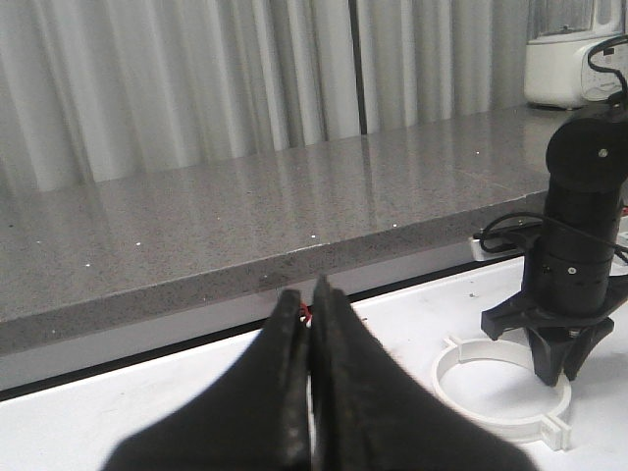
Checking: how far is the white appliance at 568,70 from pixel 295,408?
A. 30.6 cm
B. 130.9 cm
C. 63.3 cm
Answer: B
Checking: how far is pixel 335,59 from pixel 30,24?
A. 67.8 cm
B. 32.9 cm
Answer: A
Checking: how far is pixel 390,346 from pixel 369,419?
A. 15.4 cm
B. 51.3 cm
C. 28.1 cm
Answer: B
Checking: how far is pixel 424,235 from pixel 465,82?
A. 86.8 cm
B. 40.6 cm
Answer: A
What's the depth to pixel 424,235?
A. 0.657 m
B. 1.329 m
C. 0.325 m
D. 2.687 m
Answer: A
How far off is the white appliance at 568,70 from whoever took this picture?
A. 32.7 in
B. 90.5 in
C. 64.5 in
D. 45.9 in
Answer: D
